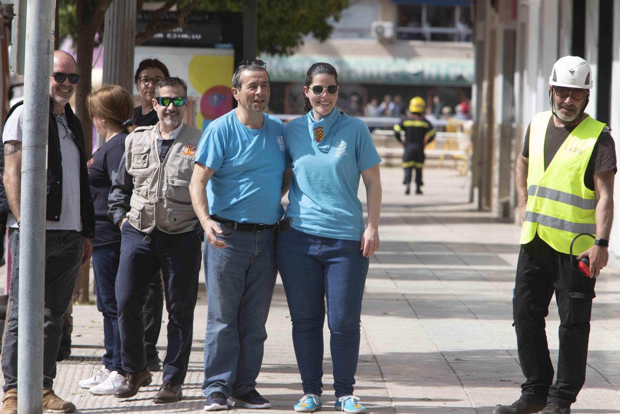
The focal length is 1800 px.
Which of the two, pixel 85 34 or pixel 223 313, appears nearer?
pixel 223 313

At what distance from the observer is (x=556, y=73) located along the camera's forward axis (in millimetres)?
9172

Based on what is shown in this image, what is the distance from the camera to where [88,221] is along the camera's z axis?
973 centimetres

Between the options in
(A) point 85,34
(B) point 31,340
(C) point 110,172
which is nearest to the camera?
(B) point 31,340

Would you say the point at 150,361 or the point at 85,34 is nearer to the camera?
the point at 150,361

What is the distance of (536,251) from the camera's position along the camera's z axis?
940cm

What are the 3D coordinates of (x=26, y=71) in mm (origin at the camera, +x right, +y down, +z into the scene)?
(-1334, -635, 8484)

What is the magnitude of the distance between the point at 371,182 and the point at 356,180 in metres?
0.10

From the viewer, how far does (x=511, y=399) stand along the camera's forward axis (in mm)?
10281

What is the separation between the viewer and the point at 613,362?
12148mm

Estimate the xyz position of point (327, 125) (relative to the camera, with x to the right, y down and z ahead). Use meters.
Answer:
(0.09, -0.43, 9.44)

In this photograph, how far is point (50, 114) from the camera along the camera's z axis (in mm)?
9430

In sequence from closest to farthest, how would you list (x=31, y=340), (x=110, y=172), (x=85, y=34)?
(x=31, y=340) < (x=110, y=172) < (x=85, y=34)

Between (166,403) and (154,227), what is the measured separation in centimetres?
99

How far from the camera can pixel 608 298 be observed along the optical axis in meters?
17.0

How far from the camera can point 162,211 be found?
31.9ft

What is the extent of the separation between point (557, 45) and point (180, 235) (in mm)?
17732

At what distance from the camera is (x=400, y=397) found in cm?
1034

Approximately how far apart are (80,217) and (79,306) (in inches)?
234

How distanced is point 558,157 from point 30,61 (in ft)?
8.95

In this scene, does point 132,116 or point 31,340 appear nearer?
point 31,340

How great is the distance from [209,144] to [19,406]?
1691mm

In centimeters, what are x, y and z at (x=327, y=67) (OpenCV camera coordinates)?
(9, -73, 952)
